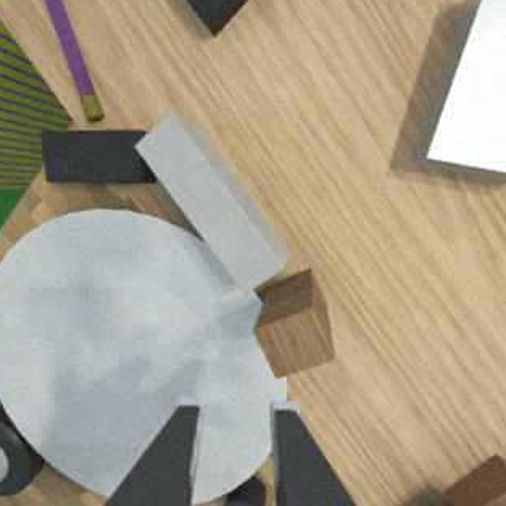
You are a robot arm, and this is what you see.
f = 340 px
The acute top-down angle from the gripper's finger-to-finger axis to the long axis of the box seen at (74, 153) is 1 degree.
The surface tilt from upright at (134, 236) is 69 degrees.
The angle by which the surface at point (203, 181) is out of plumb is 90 degrees.
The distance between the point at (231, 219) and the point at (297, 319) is 0.059 metres.
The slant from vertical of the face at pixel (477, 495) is 0 degrees.
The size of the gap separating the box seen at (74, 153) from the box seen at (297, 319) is 0.100 metres.
